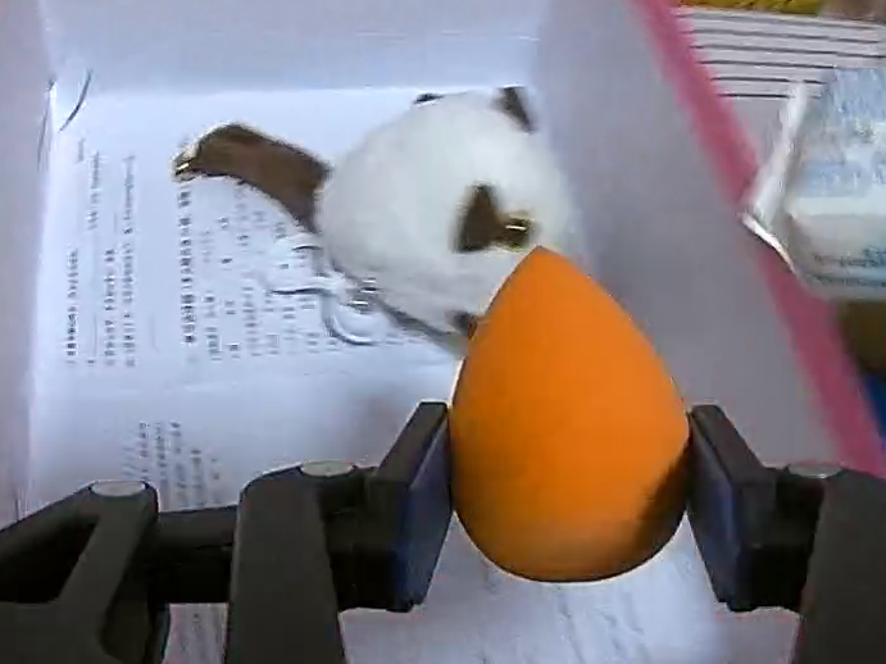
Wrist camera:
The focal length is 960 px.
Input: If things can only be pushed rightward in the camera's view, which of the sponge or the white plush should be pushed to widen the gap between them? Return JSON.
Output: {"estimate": "the sponge"}
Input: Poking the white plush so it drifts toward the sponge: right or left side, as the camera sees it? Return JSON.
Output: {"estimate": "left"}
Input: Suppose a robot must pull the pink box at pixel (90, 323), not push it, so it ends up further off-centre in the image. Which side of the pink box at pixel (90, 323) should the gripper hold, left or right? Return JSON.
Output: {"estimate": "left"}
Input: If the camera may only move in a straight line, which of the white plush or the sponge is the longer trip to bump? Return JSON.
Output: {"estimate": "the white plush"}
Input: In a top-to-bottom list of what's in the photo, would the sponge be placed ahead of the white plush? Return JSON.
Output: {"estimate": "no"}
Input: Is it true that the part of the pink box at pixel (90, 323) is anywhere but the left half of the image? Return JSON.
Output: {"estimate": "no"}
